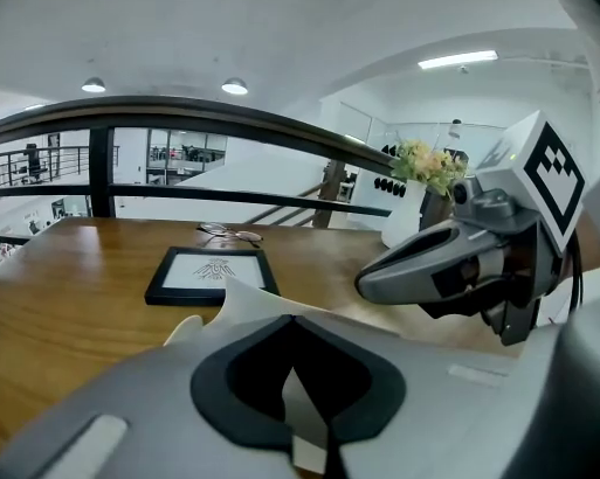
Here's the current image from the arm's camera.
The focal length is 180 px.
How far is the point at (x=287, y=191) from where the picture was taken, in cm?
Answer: 212.6 centimeters.
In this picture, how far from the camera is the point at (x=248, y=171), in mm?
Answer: 1877 millimeters.
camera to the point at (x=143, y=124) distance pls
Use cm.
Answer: 27.4 centimeters.
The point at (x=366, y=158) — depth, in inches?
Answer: 22.2 inches.
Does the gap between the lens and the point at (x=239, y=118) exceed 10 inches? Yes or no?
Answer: Yes.
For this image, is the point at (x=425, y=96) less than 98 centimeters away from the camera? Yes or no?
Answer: No.
